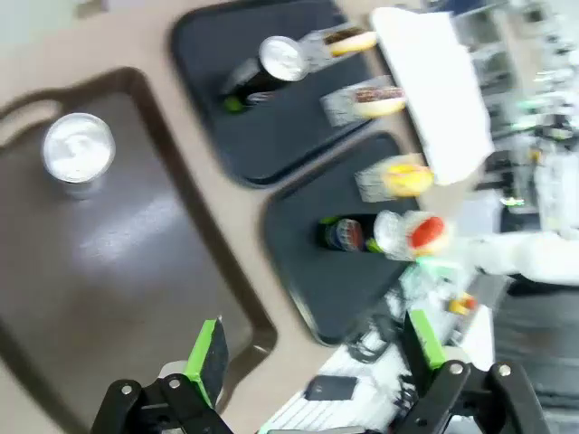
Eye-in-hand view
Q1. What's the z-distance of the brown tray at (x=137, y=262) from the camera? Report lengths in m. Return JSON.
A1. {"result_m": 0.327}

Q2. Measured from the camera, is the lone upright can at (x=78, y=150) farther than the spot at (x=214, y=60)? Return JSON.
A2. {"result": false}

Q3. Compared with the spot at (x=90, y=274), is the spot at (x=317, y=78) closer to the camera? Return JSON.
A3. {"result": false}

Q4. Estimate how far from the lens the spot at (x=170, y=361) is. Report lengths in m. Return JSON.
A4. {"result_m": 0.340}

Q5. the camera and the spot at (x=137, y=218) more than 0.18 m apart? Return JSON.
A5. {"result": true}

